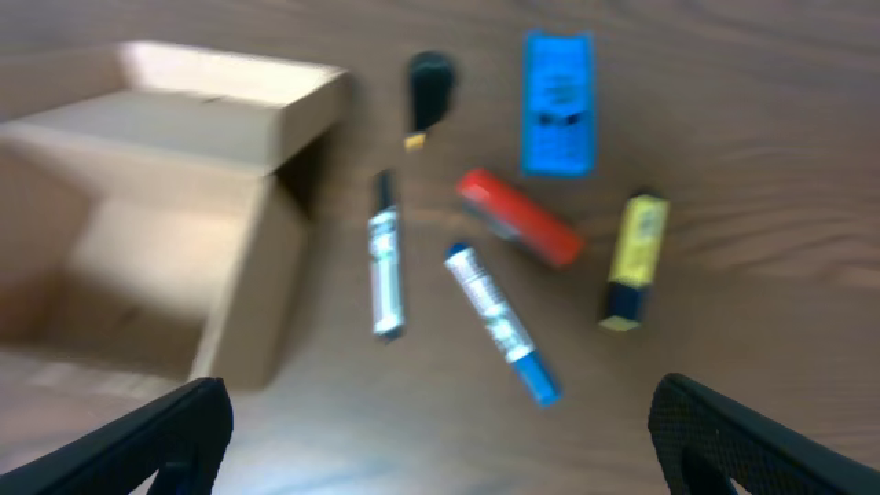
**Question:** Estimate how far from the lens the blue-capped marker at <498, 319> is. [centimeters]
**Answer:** Approximately 33.8 cm.

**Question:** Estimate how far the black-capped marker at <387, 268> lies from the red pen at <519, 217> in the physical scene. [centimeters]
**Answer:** About 10.9 cm, straight-line.

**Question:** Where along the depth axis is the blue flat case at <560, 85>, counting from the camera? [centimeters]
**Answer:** 38.4 cm, roughly.

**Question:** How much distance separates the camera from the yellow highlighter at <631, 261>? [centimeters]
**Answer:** Roughly 34.8 cm.

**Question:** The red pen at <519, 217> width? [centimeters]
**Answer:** I'd estimate 3.8 cm.

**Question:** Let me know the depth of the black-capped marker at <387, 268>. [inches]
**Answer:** About 13.7 in from the camera.

